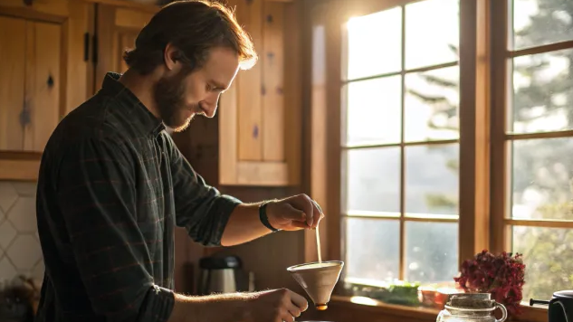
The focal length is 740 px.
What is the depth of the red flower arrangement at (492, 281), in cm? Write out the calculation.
Opposite edges: (454, 280), (524, 280)
True size ~ 20.1 cm
Size in pixels = 524 - 454 = 70 px
Depth = focal length * true size / size in pixels = 740 * 20.1 / 70 = 212.5 cm
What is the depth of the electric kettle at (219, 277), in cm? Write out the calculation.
Opposite edges: (198, 266), (241, 266)
True size ~ 17.0 cm
Size in pixels = 241 - 198 = 43 px
Depth = focal length * true size / size in pixels = 740 * 17.0 / 43 = 292.6 cm
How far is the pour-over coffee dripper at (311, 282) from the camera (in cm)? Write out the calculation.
Opposite edges: (286, 269), (341, 269)
True size ~ 13.5 cm
Size in pixels = 341 - 286 = 55 px
Depth = focal length * true size / size in pixels = 740 * 13.5 / 55 = 181.6 cm
